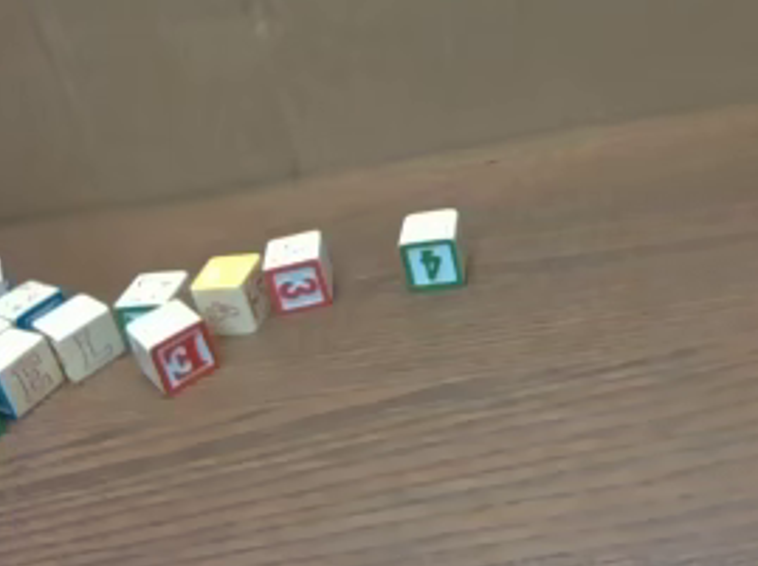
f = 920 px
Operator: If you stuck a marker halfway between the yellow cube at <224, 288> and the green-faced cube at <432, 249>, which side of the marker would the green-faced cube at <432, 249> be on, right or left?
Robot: right
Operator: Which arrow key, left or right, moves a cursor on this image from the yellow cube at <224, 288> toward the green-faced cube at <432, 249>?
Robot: right
